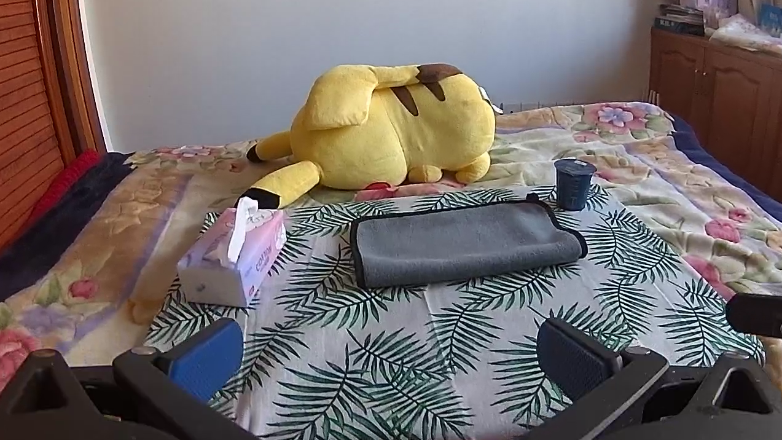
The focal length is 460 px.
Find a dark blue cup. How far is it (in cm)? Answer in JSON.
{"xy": [574, 174], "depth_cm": 65.3}
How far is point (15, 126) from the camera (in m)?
0.62
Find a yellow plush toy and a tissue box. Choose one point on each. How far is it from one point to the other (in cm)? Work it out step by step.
Yellow plush toy: at (366, 124), depth: about 78.9 cm
Tissue box: at (206, 279), depth: about 49.3 cm
Difference across the image: about 28.8 cm
Depth difference = 78.9 - 49.3 = 29.6 cm
Straight-line distance = sqrt(difference across the image^2 + depth difference^2) = sqrt(28.8^2 + 29.6^2) = 41.3 cm
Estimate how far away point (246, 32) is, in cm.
164.2
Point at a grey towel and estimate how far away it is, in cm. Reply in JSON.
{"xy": [404, 249], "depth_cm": 58.4}
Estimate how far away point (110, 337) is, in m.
0.47
